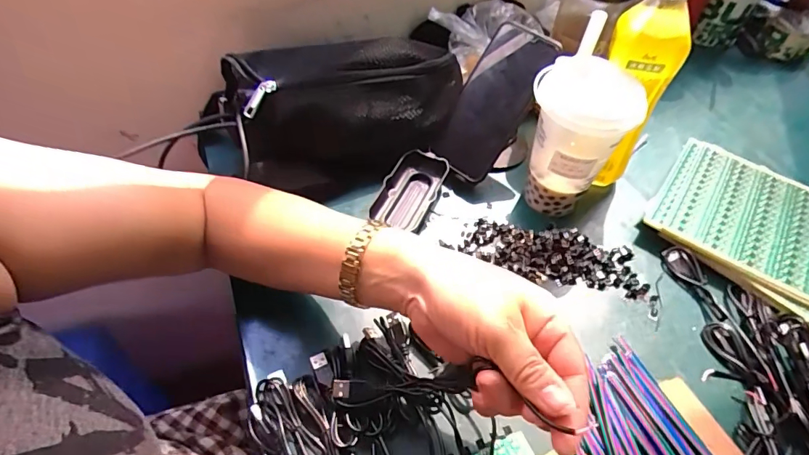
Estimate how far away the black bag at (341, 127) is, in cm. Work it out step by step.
Edges: (227, 102), (462, 78)
Physical size ≈ 24.8 cm
Size in the image = √((462 − 227)² + (102 − 78)²) = 236 px
Focal length ≈ 450 px
Distance from the camera = focal length × physical size / size in the image = 450 × 24.8 / 236 = 47.3 cm
